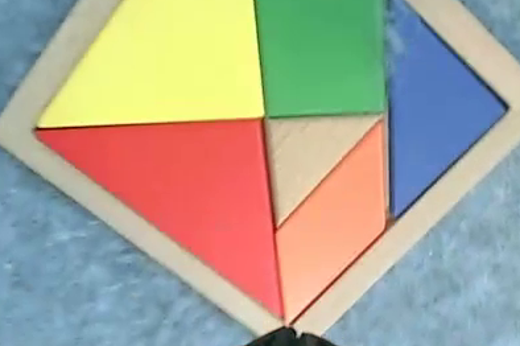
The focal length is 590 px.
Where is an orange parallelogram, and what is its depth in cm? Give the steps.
Position in the image: (341, 227)
Edge pixels: (309, 196), (365, 248)
Span in the image = √((365 - 309)² + (248 - 196)²) = 76 px
Real span ≈ 2.5 cm
Distance from the camera = focal length · real span / span in the image = 590 · 2.5 / 76 = 19.4 cm
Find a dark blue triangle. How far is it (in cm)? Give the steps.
Position in the image: (433, 108)
Edge pixels: (390, 106), (506, 106)
Span in the image = 506 - 390 = 116 px
Real span ≈ 3.4 cm
Distance from the camera = focal length · real span / span in the image = 590 · 3.4 / 116 = 17.3 cm
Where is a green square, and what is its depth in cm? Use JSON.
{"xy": [321, 49], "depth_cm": 16.7}
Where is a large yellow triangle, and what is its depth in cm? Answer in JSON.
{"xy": [162, 49], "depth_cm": 16.7}
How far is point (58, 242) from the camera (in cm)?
19.9
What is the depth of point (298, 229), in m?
0.19
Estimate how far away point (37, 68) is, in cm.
16.9
